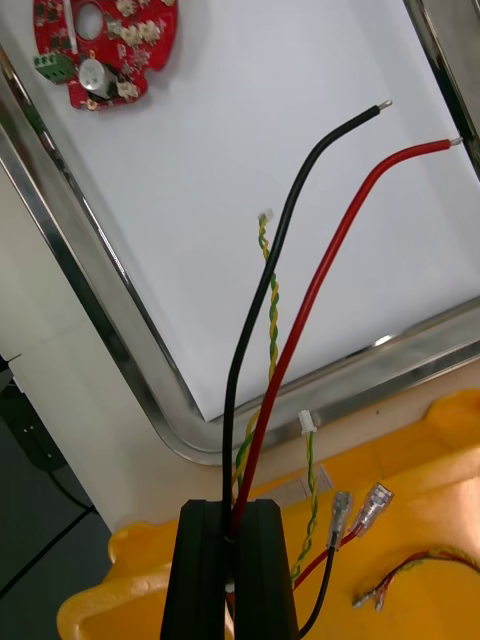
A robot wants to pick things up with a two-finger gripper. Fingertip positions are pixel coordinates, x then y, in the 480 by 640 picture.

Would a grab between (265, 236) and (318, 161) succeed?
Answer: No

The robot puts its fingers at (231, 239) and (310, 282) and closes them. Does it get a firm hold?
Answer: Yes

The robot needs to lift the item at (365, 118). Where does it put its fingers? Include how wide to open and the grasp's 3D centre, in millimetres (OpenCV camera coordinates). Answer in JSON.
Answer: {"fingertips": [[242, 184], [337, 231]], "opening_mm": 44, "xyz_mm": [24, -47, 165]}

